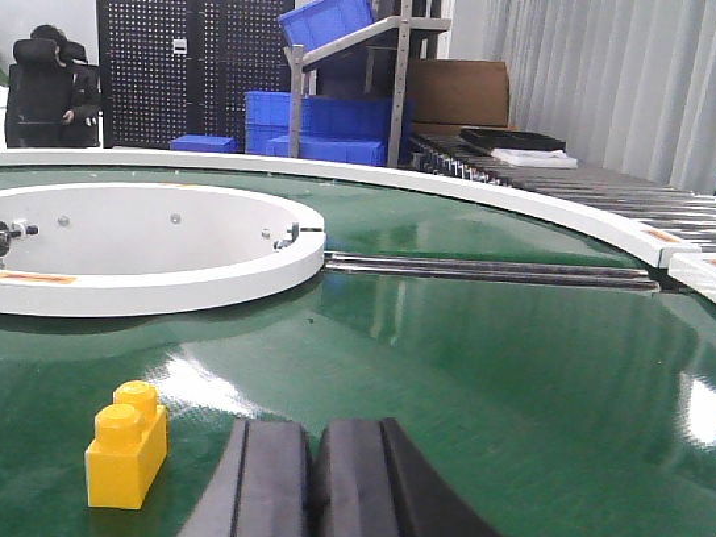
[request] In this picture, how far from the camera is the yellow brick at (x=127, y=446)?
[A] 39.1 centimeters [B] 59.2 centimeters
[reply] A
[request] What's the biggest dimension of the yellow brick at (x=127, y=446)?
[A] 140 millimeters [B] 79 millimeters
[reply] B
